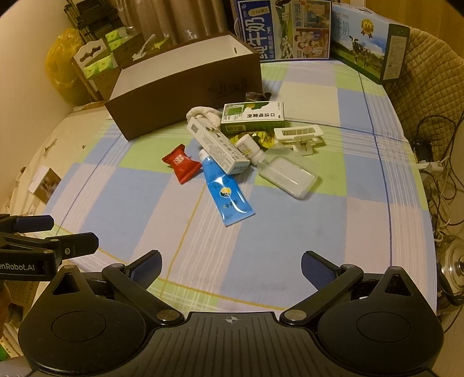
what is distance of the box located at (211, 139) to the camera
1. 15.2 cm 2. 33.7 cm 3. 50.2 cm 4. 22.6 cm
2
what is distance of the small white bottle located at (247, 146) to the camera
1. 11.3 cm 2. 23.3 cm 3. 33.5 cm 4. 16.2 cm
3
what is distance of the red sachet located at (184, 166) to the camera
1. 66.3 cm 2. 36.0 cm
2
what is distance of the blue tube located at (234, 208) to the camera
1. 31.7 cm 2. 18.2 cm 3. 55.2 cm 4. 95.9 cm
1
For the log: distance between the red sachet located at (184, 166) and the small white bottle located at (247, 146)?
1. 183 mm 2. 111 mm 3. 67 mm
2
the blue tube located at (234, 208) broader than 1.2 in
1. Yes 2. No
1
